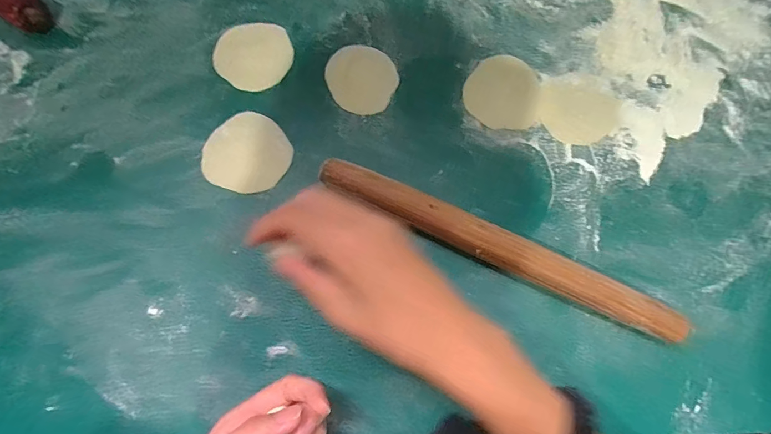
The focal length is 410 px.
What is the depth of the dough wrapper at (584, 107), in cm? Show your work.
Endpoints: (537, 111), (619, 111)
Actual size: about 6.8 cm
Size in the image = 619 - 537 = 82 px
Depth = focal length * actual size / size in the image = 410 * 6.8 / 82 = 34.0 cm
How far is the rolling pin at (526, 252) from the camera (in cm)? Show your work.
Endpoints: (322, 168), (688, 335)
Actual size: about 29.6 cm
Size in the image = sqrt((688 - 322)^2 + (335 - 168)^2) = 402 px
Depth = focal length * actual size / size in the image = 410 * 29.6 / 402 = 30.2 cm
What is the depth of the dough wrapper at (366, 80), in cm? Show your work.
Endpoints: (324, 79), (399, 79)
Actual size: about 6.2 cm
Size in the image = 399 - 324 = 75 px
Depth = focal length * actual size / size in the image = 410 * 6.2 / 75 = 33.9 cm
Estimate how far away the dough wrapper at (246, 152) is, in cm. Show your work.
Endpoints: (201, 152), (293, 152)
Actual size: about 7.4 cm
Size in the image = 293 - 201 = 92 px
Depth = focal length * actual size / size in the image = 410 * 7.4 / 92 = 33.0 cm
